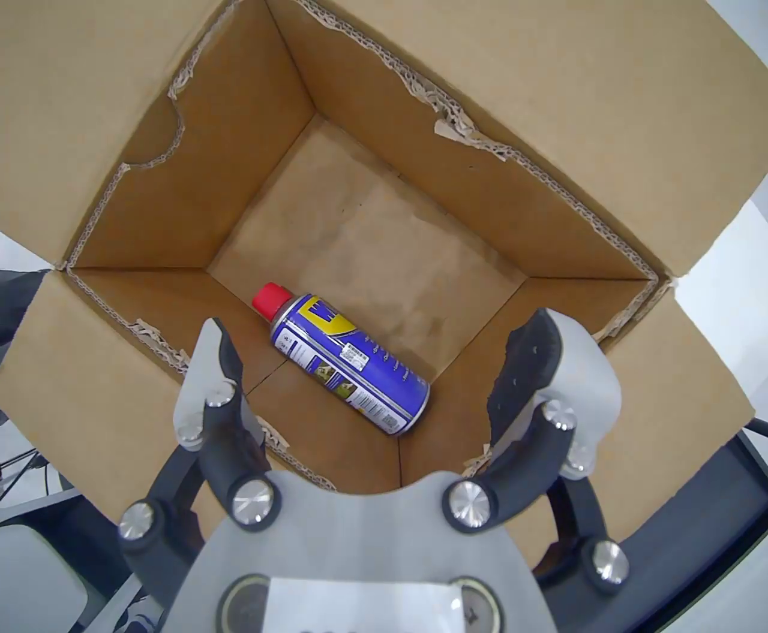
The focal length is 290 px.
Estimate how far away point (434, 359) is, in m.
0.323
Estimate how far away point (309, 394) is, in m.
0.258
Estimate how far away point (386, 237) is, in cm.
31.1
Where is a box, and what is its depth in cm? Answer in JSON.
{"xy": [511, 151], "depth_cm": 15.2}
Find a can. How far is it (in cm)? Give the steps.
Pixel: (349, 359)
Endpoints: (259, 291), (418, 417)
Size in pixels = √((418 − 259)² + (417 − 291)²) = 203 px
Physical size ≈ 19.6 cm
Distance from the camera = focal length × physical size / size in pixels = 290 × 19.6 / 203 = 28.0 cm
